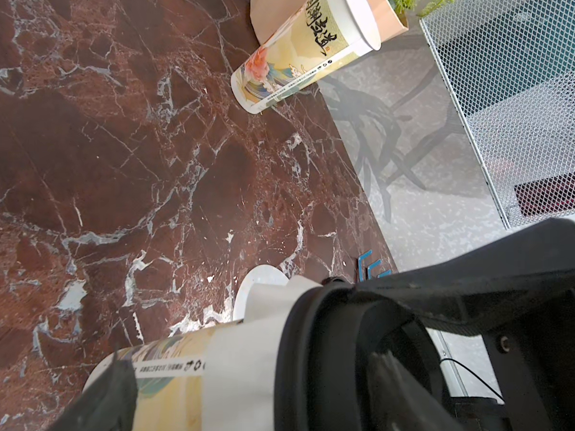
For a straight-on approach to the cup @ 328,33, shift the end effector 3.1 in to the right and 3.0 in up.
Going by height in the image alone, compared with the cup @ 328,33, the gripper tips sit lower.
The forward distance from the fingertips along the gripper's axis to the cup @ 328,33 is 12.0 in.
